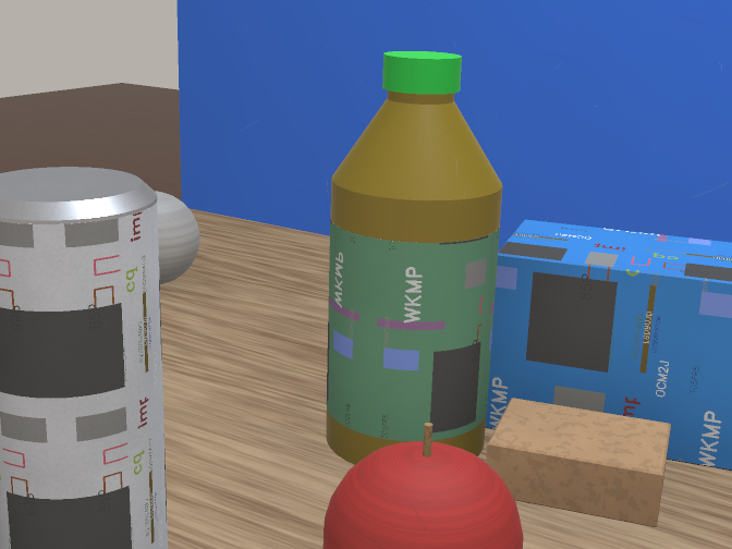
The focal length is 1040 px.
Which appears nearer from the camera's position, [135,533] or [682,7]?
[135,533]

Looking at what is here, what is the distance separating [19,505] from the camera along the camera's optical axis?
29.5 centimetres

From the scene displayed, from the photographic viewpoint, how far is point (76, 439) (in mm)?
288

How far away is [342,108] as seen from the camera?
842 millimetres

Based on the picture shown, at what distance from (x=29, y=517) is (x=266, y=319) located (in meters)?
0.291

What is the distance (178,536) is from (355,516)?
0.096 metres

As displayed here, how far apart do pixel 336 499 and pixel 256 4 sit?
0.629 meters

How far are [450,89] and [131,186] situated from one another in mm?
147

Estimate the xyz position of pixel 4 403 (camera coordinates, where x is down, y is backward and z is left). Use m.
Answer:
(0.036, -0.287, 0.100)

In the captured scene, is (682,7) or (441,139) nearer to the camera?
(441,139)

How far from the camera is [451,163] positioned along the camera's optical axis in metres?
0.386

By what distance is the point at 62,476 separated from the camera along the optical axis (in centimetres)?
29.1

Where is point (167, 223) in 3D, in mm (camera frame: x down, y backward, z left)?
(-29, -603, 116)

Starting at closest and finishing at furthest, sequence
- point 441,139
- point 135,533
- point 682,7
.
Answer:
point 135,533 → point 441,139 → point 682,7

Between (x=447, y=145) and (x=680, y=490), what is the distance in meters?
0.164

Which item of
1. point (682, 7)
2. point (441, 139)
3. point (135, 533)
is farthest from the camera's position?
point (682, 7)

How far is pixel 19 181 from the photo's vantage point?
0.293 m

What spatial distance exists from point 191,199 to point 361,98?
0.211 m

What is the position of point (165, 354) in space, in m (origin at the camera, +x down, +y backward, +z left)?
(0.041, -0.526, 0.102)

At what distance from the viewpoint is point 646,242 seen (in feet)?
1.495

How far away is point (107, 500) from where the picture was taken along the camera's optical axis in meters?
0.298

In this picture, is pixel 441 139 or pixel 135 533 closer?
pixel 135 533

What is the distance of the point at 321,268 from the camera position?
675 millimetres
